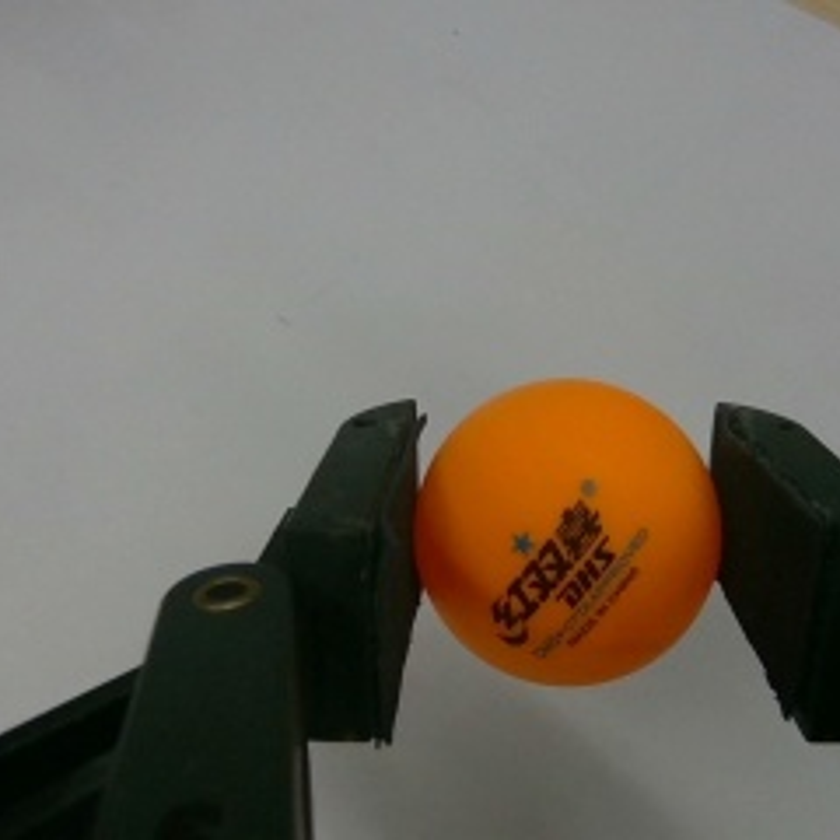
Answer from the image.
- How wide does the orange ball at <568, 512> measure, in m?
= 0.035
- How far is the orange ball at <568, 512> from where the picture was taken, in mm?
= 76
